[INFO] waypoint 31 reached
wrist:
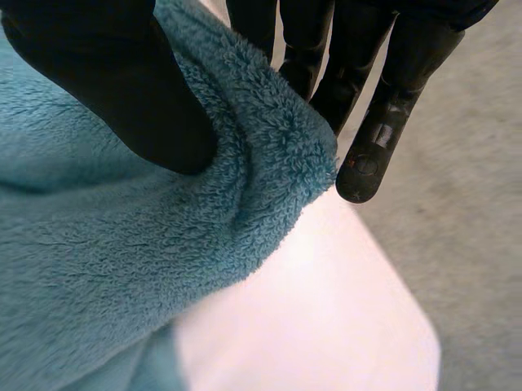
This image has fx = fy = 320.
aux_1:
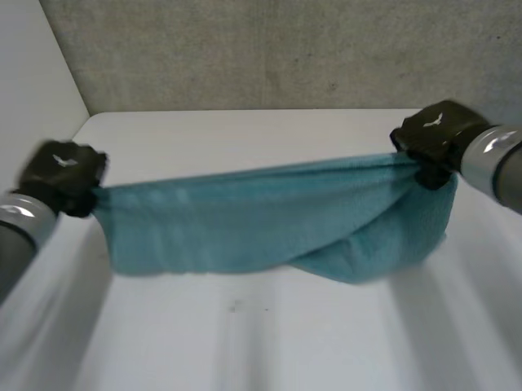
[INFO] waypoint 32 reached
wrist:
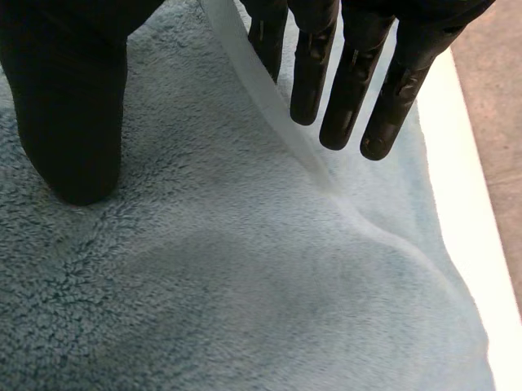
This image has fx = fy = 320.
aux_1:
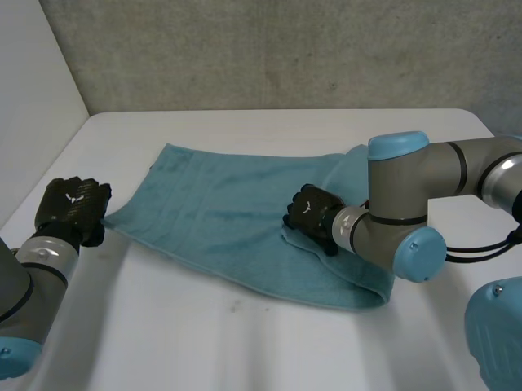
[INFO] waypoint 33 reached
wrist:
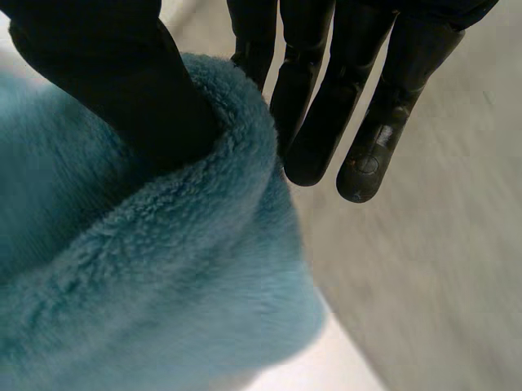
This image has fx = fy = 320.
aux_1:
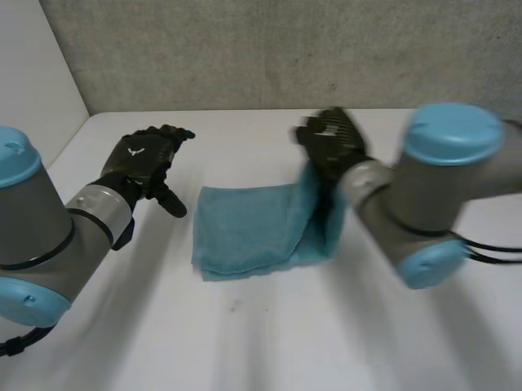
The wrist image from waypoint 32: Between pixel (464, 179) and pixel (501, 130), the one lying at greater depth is pixel (501, 130).
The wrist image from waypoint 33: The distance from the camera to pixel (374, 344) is 55cm.
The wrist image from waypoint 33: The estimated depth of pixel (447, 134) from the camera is 53cm.
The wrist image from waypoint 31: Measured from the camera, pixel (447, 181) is 56cm away.
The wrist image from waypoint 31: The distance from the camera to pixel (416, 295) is 63cm.
